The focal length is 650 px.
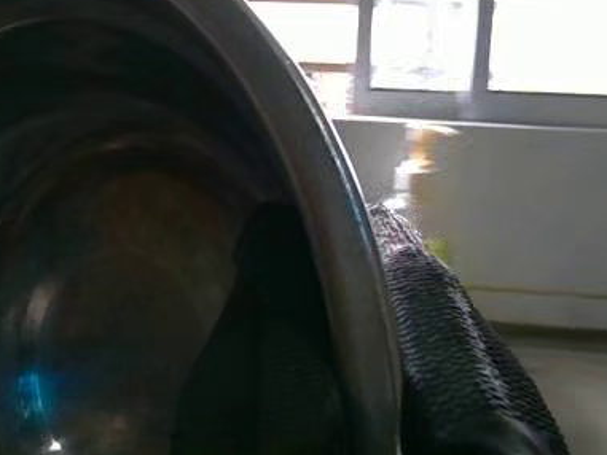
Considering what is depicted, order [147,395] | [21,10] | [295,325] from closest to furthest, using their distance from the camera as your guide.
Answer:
[295,325]
[21,10]
[147,395]

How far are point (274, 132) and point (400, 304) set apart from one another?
2.2 centimetres

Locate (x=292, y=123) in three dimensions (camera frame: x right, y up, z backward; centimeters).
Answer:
(-0.1, 1.1, -6.5)

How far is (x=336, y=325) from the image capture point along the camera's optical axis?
0.063 m

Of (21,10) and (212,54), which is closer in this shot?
(212,54)

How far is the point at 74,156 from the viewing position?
0.137m

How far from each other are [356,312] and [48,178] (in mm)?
100

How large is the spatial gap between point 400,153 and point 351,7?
0.195 meters

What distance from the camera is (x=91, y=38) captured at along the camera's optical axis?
11.4 centimetres

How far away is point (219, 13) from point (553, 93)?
673mm

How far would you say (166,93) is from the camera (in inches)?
4.65

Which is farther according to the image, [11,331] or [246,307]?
[11,331]

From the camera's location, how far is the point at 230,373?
0.062m

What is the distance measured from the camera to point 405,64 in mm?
691

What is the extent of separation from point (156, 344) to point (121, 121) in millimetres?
46

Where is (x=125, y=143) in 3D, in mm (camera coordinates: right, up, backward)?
(-37, 17, -132)

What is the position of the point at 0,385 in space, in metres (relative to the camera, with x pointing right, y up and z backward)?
(-0.069, -0.036, -0.147)

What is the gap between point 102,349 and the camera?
13.9 centimetres

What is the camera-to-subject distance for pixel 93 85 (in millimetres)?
123

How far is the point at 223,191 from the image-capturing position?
0.123m

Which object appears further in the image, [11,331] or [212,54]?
[11,331]

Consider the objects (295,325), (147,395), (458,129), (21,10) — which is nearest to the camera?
(295,325)

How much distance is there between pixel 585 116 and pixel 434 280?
26.18 inches
